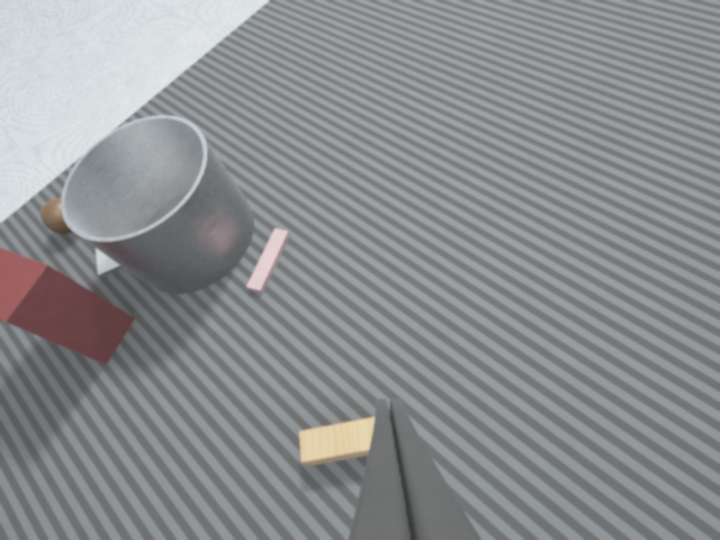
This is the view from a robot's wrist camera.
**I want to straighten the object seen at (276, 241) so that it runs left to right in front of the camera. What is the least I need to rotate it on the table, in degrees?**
70 degrees.

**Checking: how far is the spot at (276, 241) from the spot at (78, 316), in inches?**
7.1in.

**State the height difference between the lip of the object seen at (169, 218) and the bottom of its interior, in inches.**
3.9in.

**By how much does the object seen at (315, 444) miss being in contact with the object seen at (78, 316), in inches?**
8.3in.

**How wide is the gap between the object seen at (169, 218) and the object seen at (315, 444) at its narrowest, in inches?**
7.0in.

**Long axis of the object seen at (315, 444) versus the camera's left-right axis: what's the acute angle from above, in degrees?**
8 degrees.

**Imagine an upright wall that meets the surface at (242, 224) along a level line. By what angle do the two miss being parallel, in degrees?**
1 degree.

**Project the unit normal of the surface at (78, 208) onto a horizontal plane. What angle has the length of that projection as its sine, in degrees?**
90 degrees.

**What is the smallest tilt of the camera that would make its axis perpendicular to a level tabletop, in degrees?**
30 degrees.

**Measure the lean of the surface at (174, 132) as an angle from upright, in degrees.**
0 degrees.

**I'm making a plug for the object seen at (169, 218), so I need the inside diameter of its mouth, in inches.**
5.1in.

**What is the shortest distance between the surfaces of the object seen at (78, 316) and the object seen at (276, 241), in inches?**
4.6in.

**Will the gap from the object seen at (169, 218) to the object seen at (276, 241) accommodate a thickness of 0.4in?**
Yes.

